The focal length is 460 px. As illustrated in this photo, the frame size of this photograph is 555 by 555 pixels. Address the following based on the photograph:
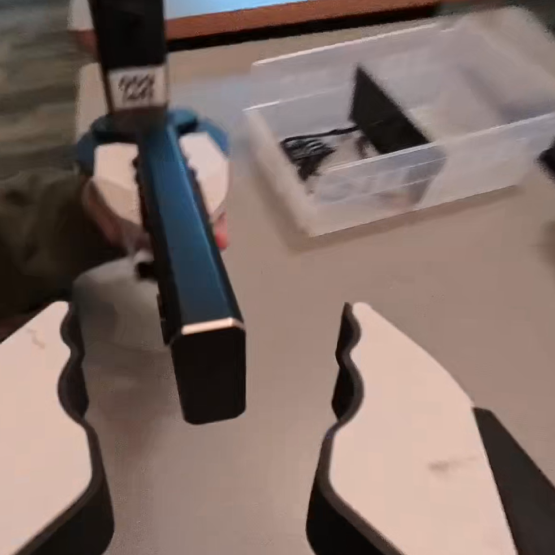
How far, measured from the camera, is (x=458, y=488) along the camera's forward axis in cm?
7.4

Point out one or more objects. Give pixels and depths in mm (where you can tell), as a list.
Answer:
- clear divided bin (402,129)
- hub (184,258): 157 mm

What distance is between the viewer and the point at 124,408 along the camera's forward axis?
15.28 inches

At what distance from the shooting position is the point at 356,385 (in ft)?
0.313

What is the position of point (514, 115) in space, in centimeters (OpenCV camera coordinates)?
(26.8, -18.0, 61.2)

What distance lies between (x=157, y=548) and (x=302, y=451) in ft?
0.458

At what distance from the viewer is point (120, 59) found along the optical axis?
30.2cm

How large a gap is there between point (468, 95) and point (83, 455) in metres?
0.698

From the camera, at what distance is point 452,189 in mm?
570

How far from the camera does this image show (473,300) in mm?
494

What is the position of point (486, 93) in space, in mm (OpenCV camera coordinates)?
(247, -216, 639)

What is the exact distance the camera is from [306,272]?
0.508 m

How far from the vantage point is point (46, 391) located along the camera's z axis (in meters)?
0.083
